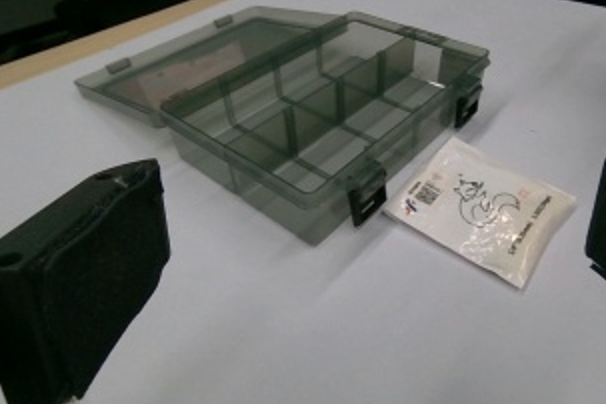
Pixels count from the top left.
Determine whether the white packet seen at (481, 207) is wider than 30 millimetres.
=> yes
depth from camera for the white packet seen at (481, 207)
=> approx. 9.8 inches
